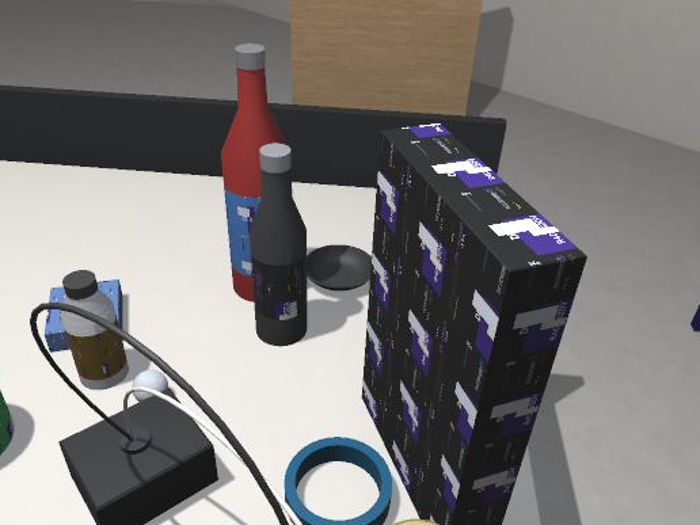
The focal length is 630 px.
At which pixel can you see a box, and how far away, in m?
[460,327], 0.412 m

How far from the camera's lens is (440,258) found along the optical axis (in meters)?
0.424

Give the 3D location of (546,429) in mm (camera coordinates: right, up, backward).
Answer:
(496, -422, -1603)

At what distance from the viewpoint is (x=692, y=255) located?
89.03 inches

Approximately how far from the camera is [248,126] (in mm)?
664

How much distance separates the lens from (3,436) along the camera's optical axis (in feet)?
1.908

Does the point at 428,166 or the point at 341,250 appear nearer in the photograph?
the point at 428,166

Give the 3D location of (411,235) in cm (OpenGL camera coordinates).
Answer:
(4.5, 2.0, -46.3)

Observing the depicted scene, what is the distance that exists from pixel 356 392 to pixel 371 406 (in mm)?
37

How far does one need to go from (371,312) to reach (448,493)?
174 millimetres

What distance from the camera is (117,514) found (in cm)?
50.8

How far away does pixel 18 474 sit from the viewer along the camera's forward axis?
1.881 feet

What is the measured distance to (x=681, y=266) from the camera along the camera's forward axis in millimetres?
2205

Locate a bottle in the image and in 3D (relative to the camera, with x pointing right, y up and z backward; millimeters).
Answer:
(90, 338), at (-254, -75, -616)

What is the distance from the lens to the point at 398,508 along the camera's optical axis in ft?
1.841

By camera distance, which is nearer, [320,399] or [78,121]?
[320,399]

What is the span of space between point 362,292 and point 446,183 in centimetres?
40.0

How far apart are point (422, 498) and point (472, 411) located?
16.0 cm
